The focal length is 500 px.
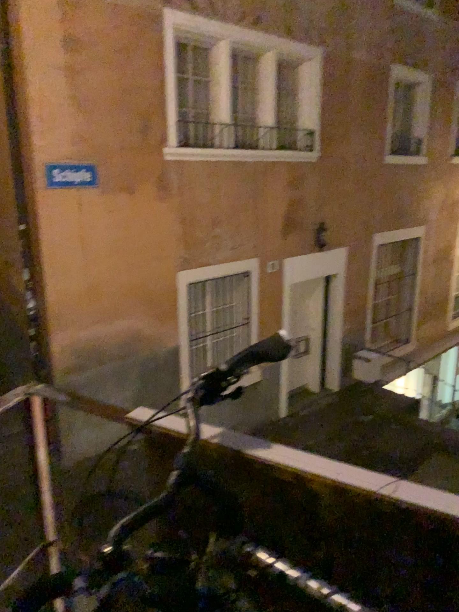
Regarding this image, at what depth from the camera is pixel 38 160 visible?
4.43 meters

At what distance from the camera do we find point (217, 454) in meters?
0.95

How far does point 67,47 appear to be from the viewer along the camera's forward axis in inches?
173

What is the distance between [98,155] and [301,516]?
4417 mm

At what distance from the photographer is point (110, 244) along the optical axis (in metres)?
4.97

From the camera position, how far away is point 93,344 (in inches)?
196

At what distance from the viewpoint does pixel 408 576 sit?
0.84 m

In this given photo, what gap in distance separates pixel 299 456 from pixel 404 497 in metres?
0.18

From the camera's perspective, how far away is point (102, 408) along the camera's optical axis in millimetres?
1076

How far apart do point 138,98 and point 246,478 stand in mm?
4693

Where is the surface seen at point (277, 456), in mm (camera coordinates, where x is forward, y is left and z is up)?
(896, -87, -279)

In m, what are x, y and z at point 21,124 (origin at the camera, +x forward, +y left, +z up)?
(4.34, 1.78, 1.50)

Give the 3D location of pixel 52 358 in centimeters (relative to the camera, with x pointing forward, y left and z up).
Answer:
(487, 170, -57)

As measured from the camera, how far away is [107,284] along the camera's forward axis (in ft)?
16.4

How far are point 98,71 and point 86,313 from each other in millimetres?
2245

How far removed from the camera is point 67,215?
184 inches

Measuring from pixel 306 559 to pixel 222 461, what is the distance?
251mm
